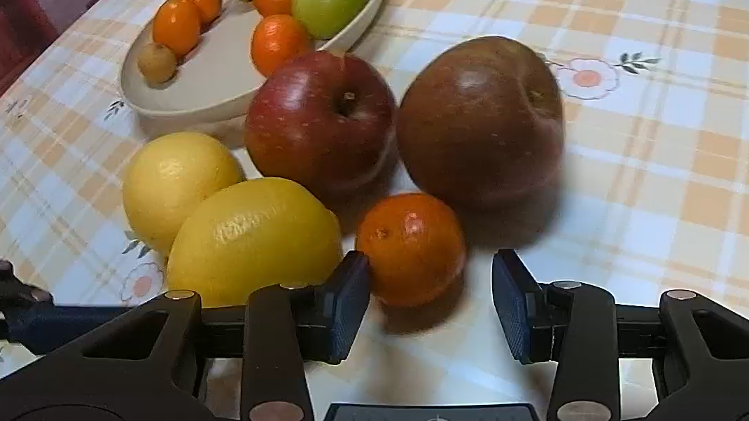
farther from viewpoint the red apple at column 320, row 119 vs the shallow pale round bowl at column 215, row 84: The shallow pale round bowl
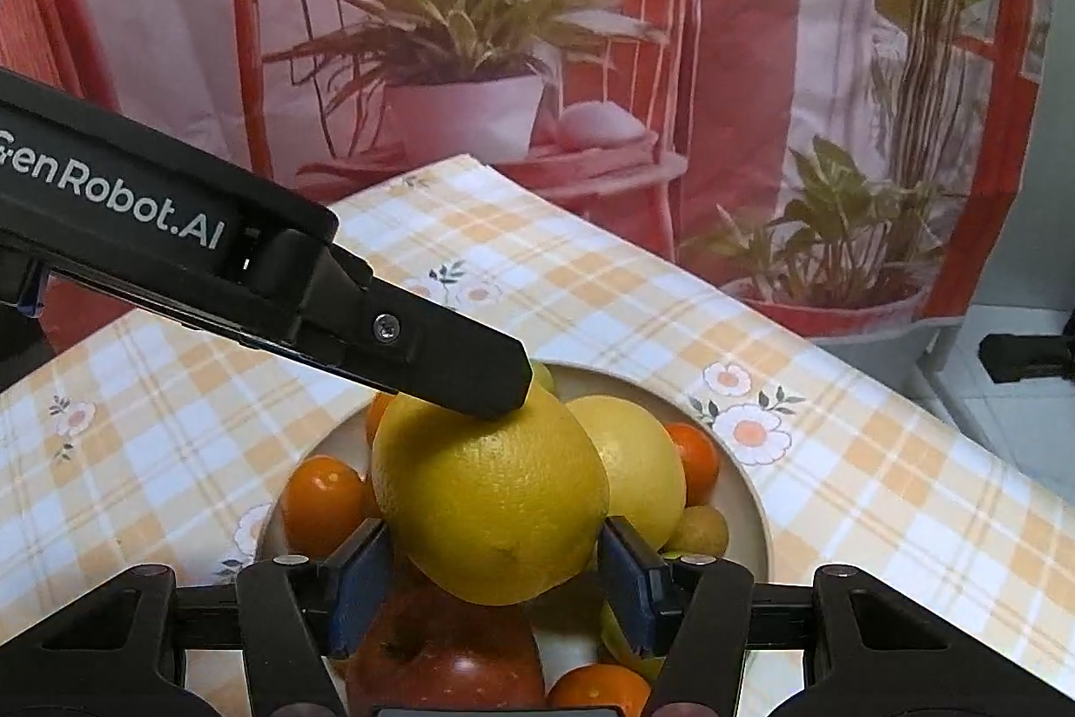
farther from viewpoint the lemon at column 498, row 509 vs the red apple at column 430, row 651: The red apple
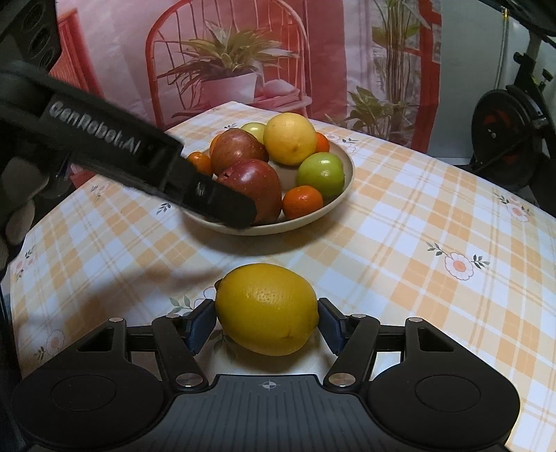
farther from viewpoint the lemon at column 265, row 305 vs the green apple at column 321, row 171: The green apple
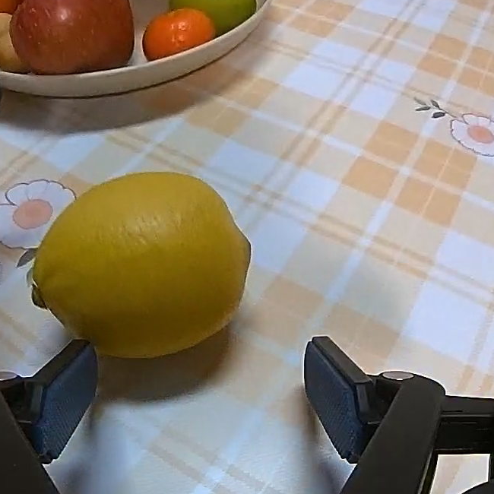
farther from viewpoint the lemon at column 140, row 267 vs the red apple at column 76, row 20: The red apple
